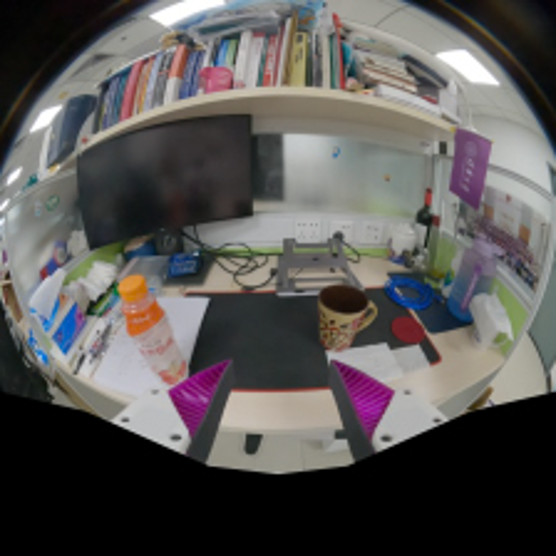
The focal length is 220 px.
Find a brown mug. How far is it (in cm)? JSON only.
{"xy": [343, 301], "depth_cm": 39.7}
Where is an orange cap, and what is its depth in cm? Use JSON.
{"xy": [132, 289], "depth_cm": 22.2}
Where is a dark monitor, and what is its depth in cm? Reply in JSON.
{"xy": [172, 177], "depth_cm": 49.6}
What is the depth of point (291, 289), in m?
0.550
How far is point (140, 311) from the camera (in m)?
0.232
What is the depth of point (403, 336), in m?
0.393
